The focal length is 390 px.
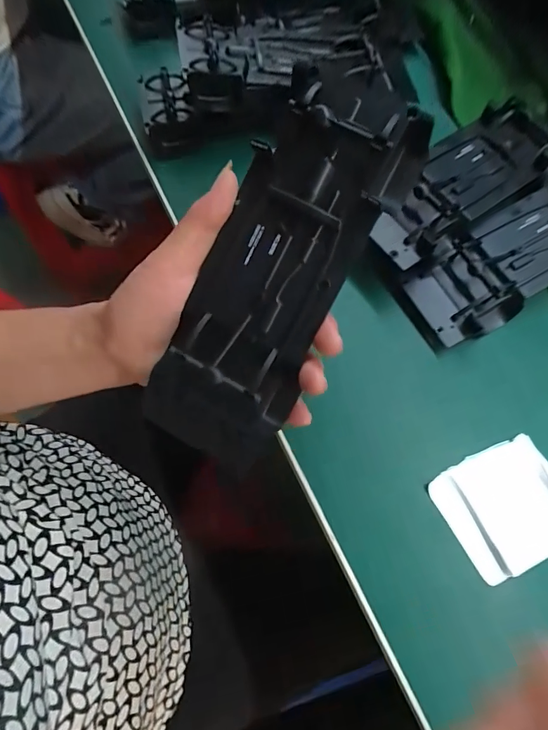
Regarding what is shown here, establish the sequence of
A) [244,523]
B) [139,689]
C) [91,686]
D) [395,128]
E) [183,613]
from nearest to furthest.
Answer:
[395,128]
[91,686]
[139,689]
[183,613]
[244,523]

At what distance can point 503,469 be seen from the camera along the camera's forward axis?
0.829 ft

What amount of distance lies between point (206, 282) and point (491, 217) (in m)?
0.226

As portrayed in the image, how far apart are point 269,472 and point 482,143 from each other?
0.511m

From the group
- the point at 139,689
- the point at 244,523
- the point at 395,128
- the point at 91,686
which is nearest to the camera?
the point at 395,128

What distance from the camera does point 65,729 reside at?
23.2cm

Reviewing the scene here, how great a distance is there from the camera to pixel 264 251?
196 mm

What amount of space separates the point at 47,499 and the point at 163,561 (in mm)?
121

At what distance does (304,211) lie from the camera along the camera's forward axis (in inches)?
7.44

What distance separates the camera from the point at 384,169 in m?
0.184

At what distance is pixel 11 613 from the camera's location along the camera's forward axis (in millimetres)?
210

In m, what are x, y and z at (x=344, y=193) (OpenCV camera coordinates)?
(0.033, -0.080, 0.186)

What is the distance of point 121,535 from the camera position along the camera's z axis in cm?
32.2

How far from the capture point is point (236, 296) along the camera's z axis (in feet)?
0.658

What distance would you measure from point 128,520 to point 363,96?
1.336 ft

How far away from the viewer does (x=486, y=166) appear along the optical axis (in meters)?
0.299

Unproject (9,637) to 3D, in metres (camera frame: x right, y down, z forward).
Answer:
(-0.137, 0.142, 0.203)

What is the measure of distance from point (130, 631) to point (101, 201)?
2.598 feet

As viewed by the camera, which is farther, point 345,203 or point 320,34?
point 320,34

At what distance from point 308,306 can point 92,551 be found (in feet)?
0.833

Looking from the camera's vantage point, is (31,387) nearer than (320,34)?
Yes

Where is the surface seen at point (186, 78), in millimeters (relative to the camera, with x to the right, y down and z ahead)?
(-67, -222, 311)
